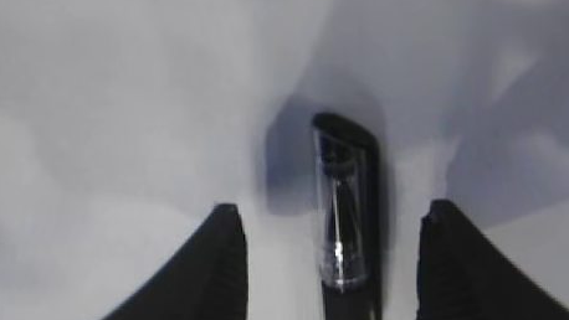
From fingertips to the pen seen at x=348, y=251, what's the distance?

Roughly 9 millimetres

